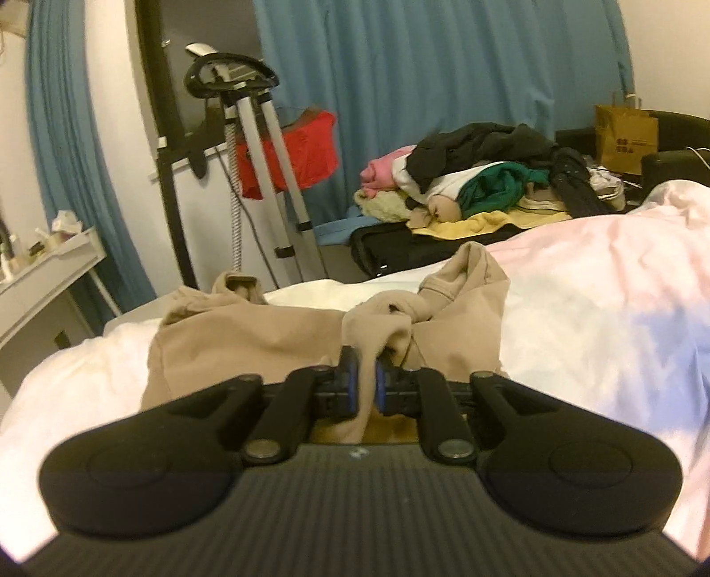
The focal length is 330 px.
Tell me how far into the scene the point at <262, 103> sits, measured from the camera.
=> 76.3 centimeters
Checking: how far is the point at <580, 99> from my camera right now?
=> 109.9 centimeters
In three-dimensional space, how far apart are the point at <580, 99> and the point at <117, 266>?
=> 243.0 centimeters
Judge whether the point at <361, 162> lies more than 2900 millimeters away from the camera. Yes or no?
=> No
